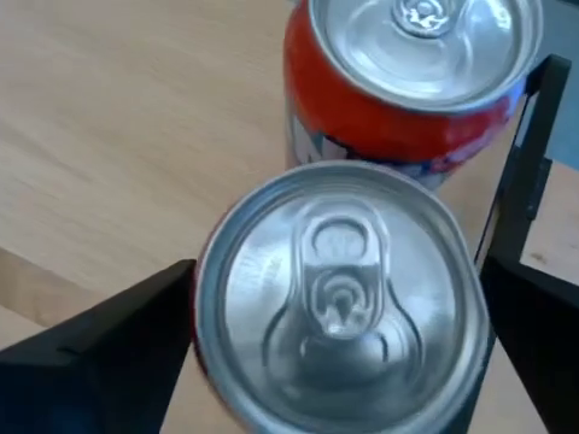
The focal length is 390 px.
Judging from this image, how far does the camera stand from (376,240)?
0.268 feet

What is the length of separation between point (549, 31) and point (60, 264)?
5.759 ft

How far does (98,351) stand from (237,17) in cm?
21.7

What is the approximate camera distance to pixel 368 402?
75 millimetres

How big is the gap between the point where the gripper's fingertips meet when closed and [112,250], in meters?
0.136

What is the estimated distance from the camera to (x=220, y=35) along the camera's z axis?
22.8 cm

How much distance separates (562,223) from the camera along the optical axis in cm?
35.1

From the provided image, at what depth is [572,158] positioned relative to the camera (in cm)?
127.9

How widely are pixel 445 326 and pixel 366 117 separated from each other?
0.048 metres

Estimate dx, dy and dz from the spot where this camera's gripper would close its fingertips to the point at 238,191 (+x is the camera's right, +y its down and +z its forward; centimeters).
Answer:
(-4.1, -3.2, 9.7)

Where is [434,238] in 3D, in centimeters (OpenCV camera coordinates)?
(3.2, 0.5, 8.5)

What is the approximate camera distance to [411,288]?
81mm

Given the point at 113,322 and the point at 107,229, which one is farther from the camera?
the point at 107,229

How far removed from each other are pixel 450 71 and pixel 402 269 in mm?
44

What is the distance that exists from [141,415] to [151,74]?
192mm

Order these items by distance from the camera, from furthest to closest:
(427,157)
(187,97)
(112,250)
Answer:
(187,97) → (112,250) → (427,157)

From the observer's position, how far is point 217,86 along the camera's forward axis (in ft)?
0.721

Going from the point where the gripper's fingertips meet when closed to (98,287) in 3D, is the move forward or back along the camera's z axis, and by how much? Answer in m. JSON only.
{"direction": "forward", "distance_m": 0.085}

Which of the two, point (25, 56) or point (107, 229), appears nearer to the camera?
point (107, 229)

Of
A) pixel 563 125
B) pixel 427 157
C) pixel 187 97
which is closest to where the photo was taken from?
pixel 427 157

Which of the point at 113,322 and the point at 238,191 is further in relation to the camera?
the point at 238,191

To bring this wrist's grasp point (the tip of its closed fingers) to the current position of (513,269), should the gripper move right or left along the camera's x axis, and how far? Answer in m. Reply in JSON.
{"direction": "right", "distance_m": 0.041}

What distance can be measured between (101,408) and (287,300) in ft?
0.121

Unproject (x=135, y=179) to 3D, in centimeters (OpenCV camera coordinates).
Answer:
(-8.0, -2.0, 20.7)

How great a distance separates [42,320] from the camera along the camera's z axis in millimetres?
190

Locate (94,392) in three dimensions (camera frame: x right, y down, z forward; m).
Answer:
(-0.031, 0.028, 0.064)

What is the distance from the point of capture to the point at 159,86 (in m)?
0.220
